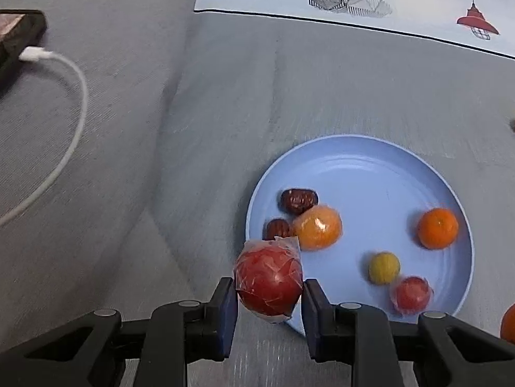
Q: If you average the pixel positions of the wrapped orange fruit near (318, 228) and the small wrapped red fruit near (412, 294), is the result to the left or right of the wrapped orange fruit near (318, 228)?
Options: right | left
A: right
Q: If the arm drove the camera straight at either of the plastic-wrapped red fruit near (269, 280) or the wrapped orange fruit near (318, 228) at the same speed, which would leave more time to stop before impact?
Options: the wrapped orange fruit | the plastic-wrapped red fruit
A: the wrapped orange fruit
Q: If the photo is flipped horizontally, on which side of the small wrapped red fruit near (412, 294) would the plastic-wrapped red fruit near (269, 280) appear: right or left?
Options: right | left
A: right
